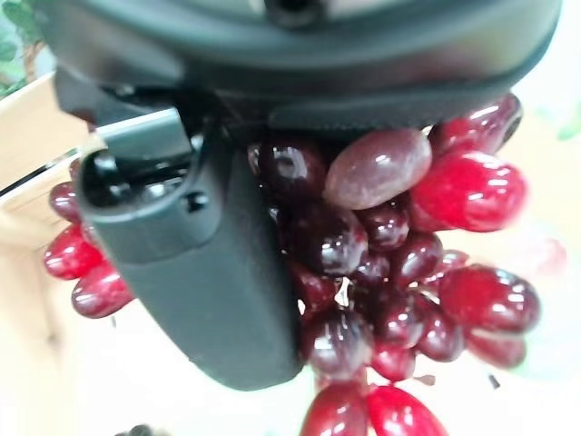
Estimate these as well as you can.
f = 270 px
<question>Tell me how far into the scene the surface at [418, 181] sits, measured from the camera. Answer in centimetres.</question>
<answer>Relative to the camera, the surface at [418, 181] sits at a depth of 8.5 cm.</answer>
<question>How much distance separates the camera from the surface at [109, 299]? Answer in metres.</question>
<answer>From the lens, the surface at [109, 299] is about 0.094 m away.</answer>
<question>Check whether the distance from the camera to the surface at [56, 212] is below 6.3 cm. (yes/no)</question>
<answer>No.</answer>
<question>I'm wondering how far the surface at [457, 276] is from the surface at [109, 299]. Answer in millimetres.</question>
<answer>distance from the surface at [109, 299] to the surface at [457, 276] is roughly 119 mm</answer>
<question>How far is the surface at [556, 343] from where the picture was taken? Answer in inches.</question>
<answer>The surface at [556, 343] has a depth from the camera of 6.8 in.</answer>
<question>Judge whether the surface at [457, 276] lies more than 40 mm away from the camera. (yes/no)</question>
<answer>Yes.</answer>
